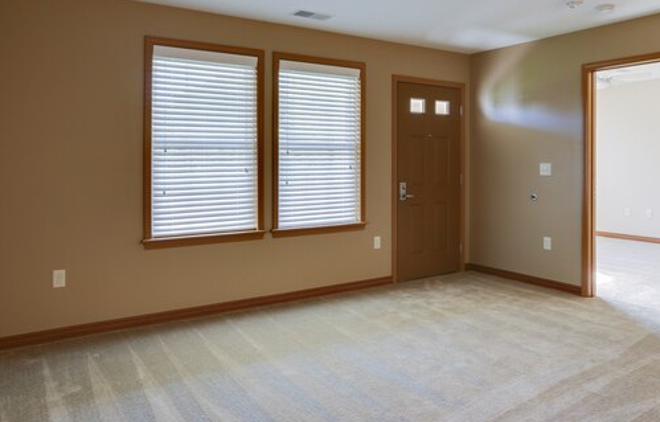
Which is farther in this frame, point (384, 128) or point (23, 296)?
point (384, 128)

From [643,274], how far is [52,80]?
614cm

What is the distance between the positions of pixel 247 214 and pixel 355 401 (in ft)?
7.00

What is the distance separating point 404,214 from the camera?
5.46 m

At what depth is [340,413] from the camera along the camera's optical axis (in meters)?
2.69

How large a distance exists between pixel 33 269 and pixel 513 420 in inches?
129

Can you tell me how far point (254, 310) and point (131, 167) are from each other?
1.58 metres

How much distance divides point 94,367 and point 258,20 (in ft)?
9.84

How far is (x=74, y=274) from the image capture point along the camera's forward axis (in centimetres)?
381

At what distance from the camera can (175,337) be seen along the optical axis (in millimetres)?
3808

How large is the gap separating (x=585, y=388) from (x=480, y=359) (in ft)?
2.12

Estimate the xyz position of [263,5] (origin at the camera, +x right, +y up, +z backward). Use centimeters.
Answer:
(-53, 165, -401)

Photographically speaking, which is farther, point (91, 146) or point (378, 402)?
point (91, 146)

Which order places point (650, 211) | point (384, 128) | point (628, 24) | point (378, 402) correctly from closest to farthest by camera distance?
point (378, 402) → point (628, 24) → point (384, 128) → point (650, 211)

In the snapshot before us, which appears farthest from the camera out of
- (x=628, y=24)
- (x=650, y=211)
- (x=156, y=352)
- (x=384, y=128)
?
(x=650, y=211)

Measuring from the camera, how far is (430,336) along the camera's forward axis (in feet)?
12.4

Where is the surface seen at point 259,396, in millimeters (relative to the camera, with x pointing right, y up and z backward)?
(-388, -1026, -2891)

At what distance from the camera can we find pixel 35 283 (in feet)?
12.1

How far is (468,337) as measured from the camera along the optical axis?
12.3 feet

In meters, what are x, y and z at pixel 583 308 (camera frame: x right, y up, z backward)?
(2.23, -0.86, -4.44)

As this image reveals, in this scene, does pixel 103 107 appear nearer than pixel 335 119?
Yes

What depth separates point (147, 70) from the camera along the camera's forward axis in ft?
12.9

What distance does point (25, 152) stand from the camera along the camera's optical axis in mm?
3579
